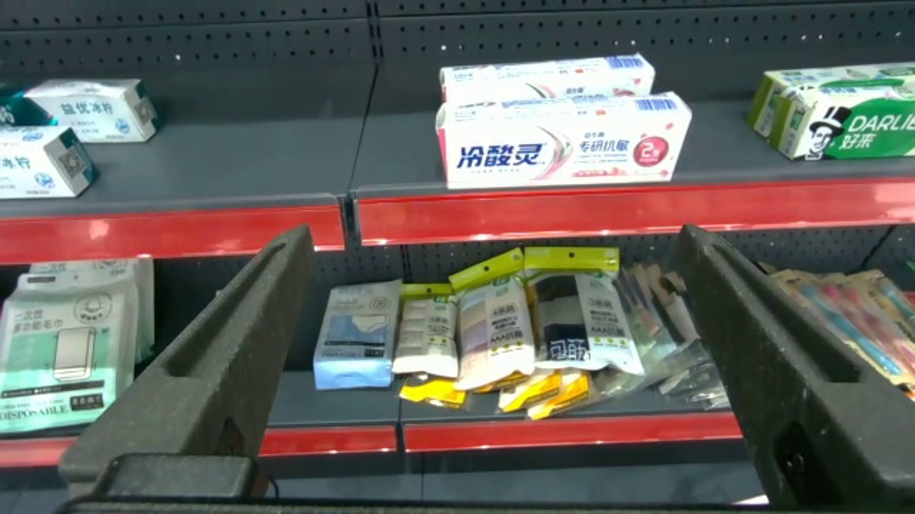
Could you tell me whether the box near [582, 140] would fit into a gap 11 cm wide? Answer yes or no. Yes
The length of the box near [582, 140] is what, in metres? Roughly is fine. Around 0.18 m
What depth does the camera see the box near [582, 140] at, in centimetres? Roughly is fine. Around 35 cm
